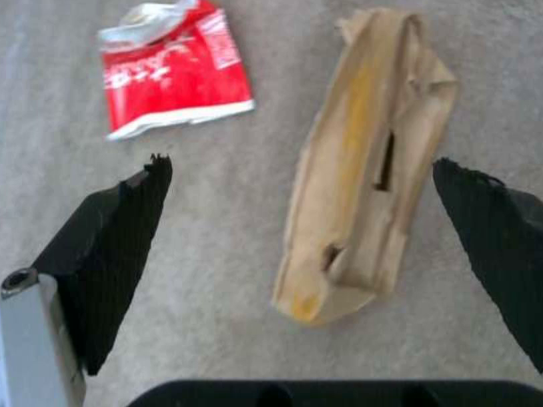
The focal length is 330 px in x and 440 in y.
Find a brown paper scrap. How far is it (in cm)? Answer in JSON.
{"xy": [359, 162], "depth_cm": 21.2}
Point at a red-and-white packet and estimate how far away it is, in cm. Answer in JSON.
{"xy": [171, 77], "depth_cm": 32.0}
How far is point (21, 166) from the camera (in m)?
0.424
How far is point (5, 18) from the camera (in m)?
0.436
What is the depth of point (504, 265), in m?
0.091
